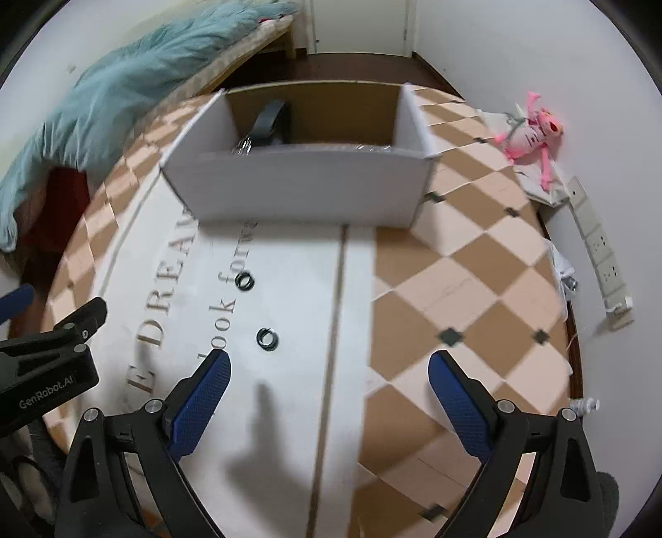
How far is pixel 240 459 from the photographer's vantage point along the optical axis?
12.3 cm

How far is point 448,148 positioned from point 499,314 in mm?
190

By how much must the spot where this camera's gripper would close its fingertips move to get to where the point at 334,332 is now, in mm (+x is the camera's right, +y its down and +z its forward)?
(2, -5, 27)

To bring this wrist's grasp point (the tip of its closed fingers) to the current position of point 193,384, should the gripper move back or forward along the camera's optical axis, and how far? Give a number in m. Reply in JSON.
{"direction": "back", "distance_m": 0.049}

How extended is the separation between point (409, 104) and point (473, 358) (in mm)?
192

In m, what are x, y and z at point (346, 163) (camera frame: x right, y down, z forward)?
(0.010, -0.067, 0.135)

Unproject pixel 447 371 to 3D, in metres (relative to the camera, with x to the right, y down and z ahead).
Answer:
(0.049, 0.037, 0.094)

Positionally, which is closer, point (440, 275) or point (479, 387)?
point (479, 387)

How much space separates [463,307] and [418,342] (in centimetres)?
4.2

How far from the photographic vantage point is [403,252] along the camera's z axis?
0.586ft

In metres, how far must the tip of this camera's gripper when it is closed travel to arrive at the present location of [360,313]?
0.04

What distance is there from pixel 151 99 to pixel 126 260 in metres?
0.44

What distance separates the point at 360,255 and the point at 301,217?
0.05 metres

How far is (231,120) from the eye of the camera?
211 millimetres

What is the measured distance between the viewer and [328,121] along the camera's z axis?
21.8cm

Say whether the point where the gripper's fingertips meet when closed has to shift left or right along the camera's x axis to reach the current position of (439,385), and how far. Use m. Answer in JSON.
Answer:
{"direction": "right", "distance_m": 0.048}

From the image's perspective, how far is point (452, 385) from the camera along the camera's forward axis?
0.09m

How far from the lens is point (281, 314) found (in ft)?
0.53

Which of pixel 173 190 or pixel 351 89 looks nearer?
pixel 173 190

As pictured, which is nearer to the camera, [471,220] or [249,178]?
[249,178]

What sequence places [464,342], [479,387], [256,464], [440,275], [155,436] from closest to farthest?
[155,436] → [479,387] → [256,464] → [464,342] → [440,275]

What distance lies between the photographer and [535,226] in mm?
186

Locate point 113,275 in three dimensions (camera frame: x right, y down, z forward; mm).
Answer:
(-210, -6, 182)

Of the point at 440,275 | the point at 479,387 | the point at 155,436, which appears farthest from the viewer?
the point at 440,275

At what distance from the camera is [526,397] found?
126mm

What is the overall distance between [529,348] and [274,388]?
18.1 centimetres

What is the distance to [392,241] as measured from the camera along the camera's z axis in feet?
0.60
